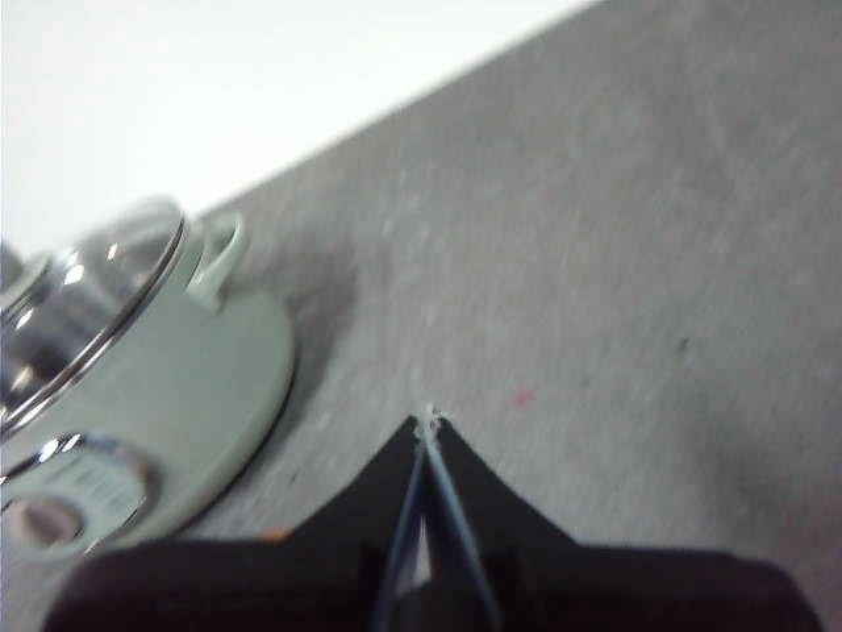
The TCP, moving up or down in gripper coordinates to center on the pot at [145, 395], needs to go 3.8 inches down.
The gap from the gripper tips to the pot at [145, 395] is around 10.6 inches.
